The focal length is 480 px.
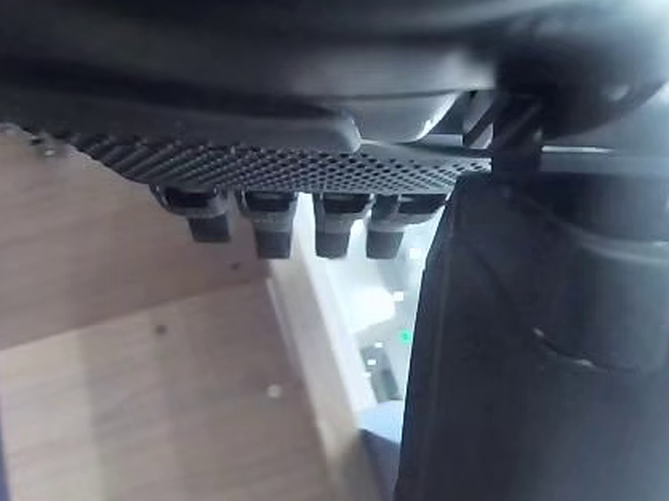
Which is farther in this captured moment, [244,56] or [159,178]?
[159,178]

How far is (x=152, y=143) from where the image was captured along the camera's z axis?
72mm

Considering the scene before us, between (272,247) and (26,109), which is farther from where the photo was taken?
(272,247)

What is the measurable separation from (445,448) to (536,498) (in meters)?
0.013

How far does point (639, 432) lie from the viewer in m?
0.051

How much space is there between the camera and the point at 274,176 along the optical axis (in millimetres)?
91

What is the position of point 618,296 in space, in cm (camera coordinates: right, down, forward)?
(3.0, 0.5, 5.0)

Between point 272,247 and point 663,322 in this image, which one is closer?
point 663,322

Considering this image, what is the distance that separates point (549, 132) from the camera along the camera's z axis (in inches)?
2.05

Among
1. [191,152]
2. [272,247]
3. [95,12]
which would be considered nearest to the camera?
[95,12]

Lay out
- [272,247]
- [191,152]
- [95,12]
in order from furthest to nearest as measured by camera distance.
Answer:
[272,247], [191,152], [95,12]

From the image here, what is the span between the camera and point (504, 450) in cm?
5.6

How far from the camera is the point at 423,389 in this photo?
0.215 feet

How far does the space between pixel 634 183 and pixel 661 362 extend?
0.063ft

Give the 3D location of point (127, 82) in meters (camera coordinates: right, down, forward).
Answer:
(-0.020, -0.016, 0.050)

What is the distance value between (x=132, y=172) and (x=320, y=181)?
33 mm

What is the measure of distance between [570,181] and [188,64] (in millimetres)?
40

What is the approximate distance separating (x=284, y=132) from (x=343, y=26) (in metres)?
0.016

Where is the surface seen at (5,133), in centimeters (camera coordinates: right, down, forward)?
(-19.6, -6.8, 30.6)

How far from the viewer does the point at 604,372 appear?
0.169ft

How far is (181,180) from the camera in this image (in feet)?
0.300

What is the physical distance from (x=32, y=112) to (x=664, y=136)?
65mm

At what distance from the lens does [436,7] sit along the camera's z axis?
41 millimetres
